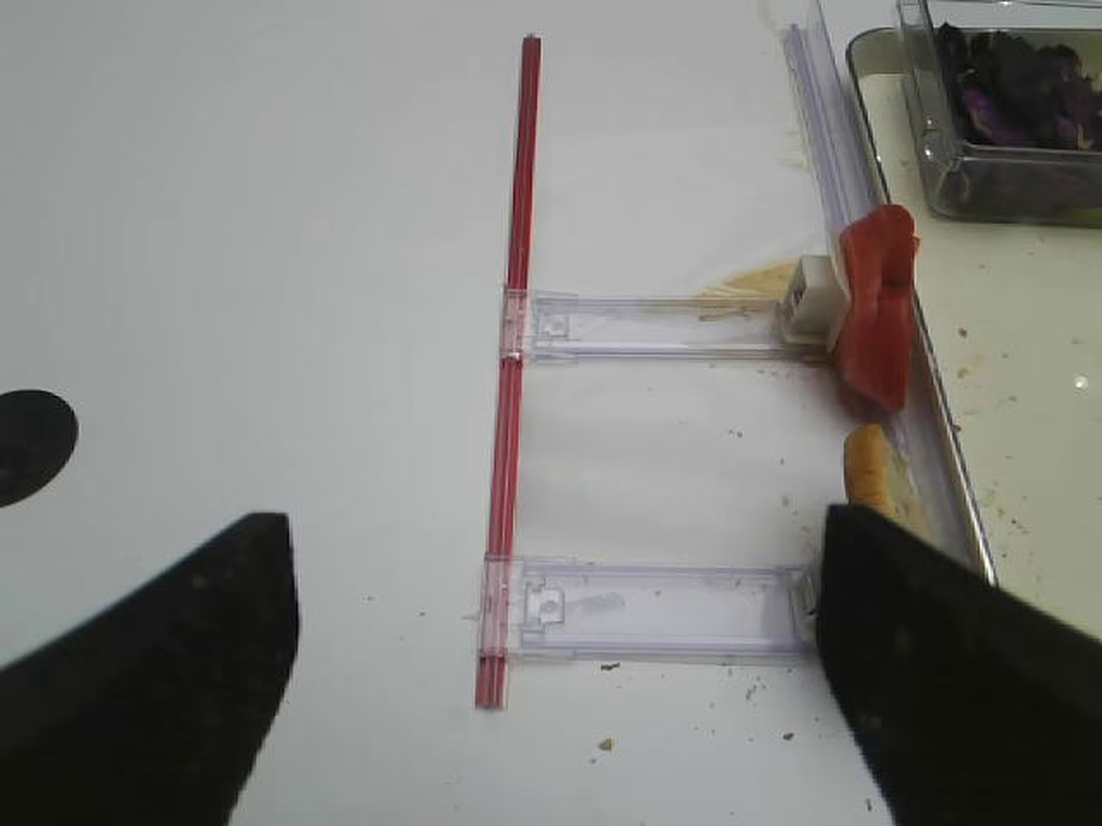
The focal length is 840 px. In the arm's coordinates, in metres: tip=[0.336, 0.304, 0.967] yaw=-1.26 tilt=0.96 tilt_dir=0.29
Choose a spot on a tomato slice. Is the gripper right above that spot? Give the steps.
Tomato slice: at (879, 241)
Spot straight below the gripper: (538, 789)
Gap right in the picture: about 0.145 m
Gap up in the picture: about 0.201 m
Picture right, in the arm's axes = (cos(yaw), sin(yaw)) = (cos(-1.26), sin(-1.26)) = (0.306, -0.952)
Picture up, in the arm's axes = (-sin(yaw), cos(yaw)) = (0.952, 0.306)
Move = gap right * picture right + gap up * picture up = 0.145 * (0.306, -0.952) + 0.201 * (0.952, 0.306) = (0.236, -0.077) m
New position = tip + move = (0.336, 0.304) + (0.236, -0.077) = (0.572, 0.227) m
Length of the move = sqrt(0.236^2 + (-0.077)^2) = 0.248 m
Lined up (within 0.02 m)? 0.248 >= 0.02, so no
